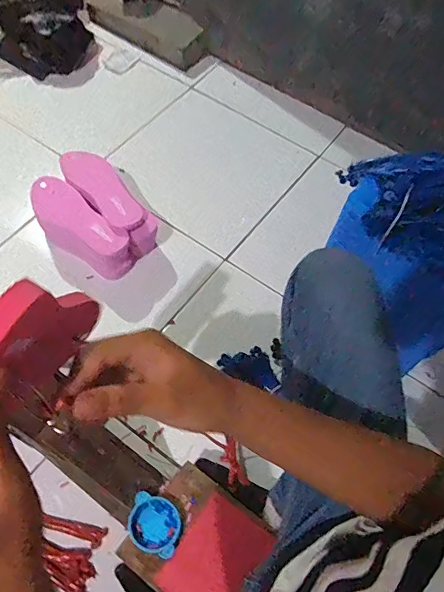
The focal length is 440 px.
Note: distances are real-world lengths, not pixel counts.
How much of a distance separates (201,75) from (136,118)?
215 millimetres

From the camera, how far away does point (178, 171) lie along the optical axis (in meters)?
1.377

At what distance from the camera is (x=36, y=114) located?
49.96 inches

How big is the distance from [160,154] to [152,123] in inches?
3.39

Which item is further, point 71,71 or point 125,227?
point 71,71

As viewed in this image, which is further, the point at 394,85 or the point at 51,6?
the point at 51,6

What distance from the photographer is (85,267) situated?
0.903 metres

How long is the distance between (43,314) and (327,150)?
809mm

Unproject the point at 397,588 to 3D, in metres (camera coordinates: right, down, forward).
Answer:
(0.106, 0.177, 0.257)

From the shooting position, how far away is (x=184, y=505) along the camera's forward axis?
0.622 metres

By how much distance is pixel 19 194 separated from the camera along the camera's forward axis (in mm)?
1311

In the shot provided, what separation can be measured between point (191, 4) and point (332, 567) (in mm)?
1259

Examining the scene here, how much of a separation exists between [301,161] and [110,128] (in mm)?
551

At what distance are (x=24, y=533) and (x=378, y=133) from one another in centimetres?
118.3

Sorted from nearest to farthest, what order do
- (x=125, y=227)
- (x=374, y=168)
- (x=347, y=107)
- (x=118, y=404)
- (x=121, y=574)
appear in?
(x=118, y=404) → (x=121, y=574) → (x=374, y=168) → (x=125, y=227) → (x=347, y=107)

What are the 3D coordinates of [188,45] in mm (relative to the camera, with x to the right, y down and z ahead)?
(-93, -644, 1237)

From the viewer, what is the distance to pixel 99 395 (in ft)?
0.869

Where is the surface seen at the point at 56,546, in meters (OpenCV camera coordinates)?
(-0.253, 0.382, 0.628)

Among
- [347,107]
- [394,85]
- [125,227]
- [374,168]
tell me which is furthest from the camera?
[347,107]

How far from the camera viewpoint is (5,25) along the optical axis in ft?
3.798

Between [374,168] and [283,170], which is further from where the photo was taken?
[283,170]

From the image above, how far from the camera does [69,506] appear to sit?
0.684m

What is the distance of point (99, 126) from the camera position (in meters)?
1.306
